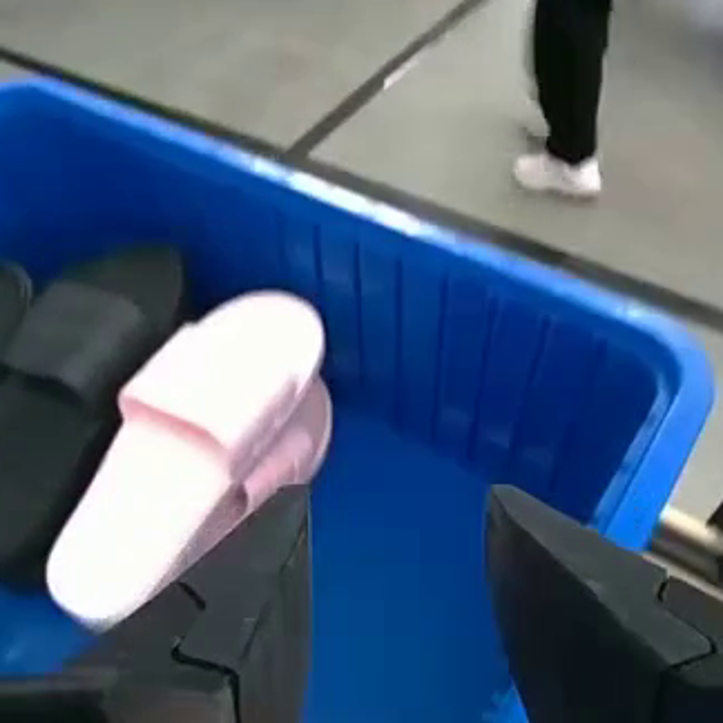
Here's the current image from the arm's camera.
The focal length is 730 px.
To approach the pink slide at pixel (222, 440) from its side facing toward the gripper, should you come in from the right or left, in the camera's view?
right
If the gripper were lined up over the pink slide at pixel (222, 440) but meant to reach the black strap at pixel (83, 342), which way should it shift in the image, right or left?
left
